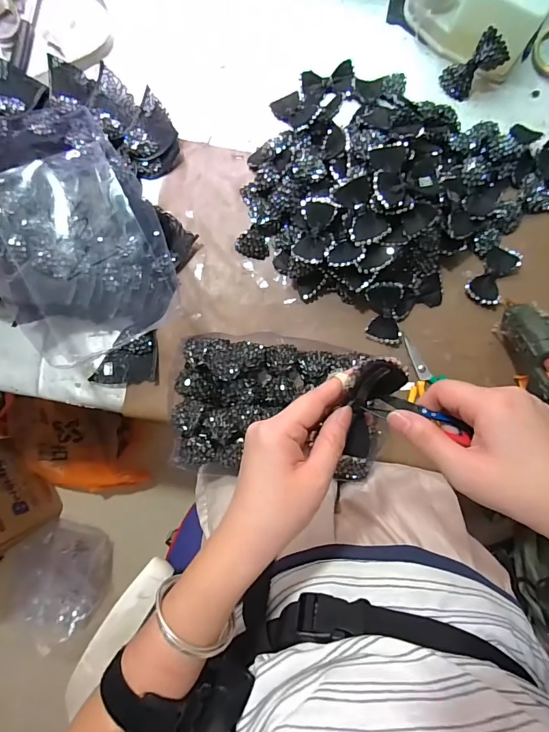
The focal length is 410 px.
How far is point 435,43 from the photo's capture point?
669mm

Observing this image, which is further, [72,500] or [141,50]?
[72,500]

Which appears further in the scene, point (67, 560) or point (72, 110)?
point (67, 560)

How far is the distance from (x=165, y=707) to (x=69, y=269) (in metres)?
0.535

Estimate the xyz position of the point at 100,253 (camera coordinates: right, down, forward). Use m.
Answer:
(-0.257, -0.166, 0.604)

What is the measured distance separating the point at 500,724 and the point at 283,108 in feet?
2.547

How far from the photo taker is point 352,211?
1.894 feet

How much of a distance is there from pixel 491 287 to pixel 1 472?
4.316ft

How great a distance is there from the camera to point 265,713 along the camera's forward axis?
0.285 meters

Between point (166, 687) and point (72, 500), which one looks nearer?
point (166, 687)

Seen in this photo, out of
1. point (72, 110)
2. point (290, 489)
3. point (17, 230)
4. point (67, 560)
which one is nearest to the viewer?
point (290, 489)

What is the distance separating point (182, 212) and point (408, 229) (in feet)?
1.164

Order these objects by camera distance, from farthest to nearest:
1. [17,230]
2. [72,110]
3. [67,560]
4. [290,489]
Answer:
[67,560] → [72,110] → [17,230] → [290,489]

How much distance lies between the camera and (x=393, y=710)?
0.257m

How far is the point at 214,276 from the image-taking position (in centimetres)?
66.7

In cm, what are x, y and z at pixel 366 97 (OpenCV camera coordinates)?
(14.9, -43.6, 66.4)

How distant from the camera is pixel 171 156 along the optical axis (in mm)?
666

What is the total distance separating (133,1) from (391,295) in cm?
65.7

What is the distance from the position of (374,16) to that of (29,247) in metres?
0.674

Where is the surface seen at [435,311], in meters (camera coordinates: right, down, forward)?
(0.256, -0.086, 0.650)

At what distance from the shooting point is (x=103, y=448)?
1.230 meters

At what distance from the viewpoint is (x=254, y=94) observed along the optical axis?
67.6 cm

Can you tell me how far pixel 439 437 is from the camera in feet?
0.890
